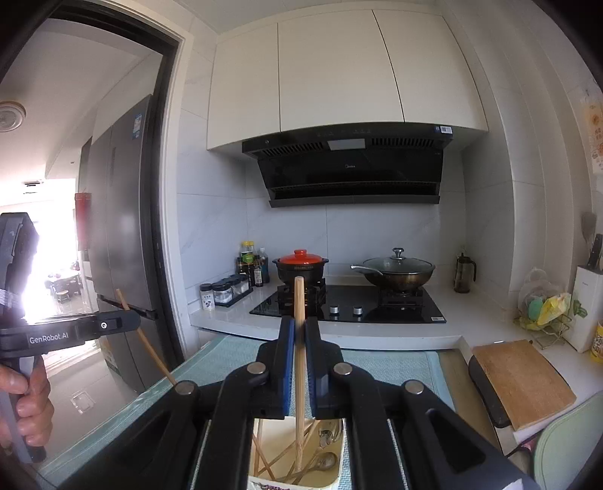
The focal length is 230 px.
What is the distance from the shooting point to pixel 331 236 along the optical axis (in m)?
1.241

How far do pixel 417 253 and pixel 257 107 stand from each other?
41.78 inches

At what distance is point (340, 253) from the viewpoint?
1.241 m

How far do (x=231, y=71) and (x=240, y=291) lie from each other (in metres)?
1.136

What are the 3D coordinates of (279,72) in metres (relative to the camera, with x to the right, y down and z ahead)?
(-0.083, -0.844, 0.781)

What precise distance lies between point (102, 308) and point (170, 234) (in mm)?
1032

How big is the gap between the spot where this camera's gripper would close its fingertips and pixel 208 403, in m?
0.074

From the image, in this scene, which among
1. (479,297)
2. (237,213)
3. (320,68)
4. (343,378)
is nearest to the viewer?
(343,378)

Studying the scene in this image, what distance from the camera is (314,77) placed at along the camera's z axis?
0.746 metres

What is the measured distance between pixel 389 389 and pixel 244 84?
1199 mm

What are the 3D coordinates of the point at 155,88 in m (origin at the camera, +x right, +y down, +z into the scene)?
(-0.638, -0.772, 0.668)

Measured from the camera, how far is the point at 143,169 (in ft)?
2.531

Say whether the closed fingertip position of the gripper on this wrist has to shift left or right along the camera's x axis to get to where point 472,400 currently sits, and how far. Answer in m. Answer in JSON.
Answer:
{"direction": "right", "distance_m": 0.425}

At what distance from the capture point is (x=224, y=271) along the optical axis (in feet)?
3.755

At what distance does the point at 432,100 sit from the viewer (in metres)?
0.630

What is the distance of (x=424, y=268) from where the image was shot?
31.64 inches

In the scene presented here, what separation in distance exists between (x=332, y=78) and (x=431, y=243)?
36.59 inches

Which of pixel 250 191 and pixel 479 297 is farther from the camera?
pixel 250 191

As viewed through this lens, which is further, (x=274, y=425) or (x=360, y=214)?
(x=360, y=214)

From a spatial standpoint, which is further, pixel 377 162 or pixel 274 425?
pixel 377 162

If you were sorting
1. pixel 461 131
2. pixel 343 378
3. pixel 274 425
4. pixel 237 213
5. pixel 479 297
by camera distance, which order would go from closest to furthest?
pixel 343 378 → pixel 274 425 → pixel 461 131 → pixel 479 297 → pixel 237 213

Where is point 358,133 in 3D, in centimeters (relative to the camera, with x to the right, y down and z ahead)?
(22.9, -48.2, 76.7)

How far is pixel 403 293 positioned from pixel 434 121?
694mm

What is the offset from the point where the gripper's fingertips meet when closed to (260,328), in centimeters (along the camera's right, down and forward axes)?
(-13.0, 19.9, 64.6)

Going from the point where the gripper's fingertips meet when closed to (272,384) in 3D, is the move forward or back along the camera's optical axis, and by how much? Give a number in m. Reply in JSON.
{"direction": "back", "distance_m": 0.055}

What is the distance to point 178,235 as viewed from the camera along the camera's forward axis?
0.834 meters

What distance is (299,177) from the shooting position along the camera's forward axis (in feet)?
3.516
